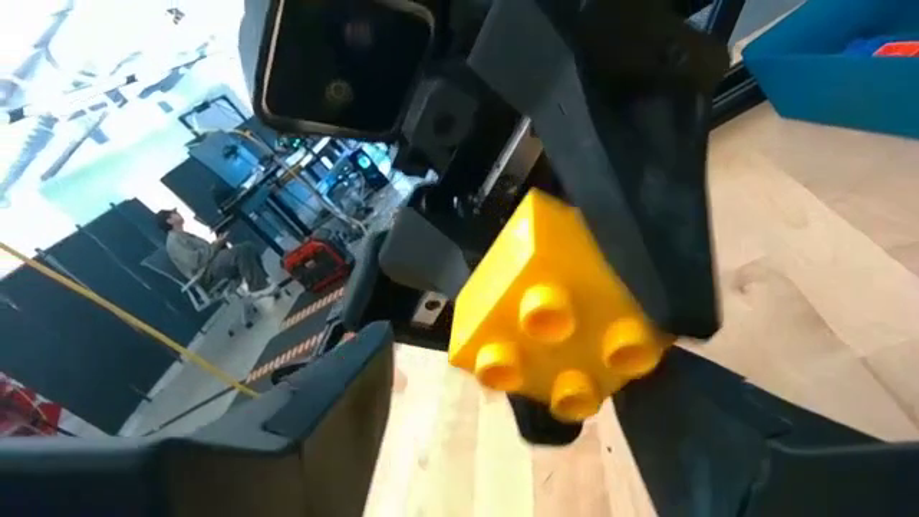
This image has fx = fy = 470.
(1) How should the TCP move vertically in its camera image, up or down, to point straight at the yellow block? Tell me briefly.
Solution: The answer is up.
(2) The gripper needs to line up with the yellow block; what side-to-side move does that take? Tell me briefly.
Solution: Should be 0.5 centimetres right.
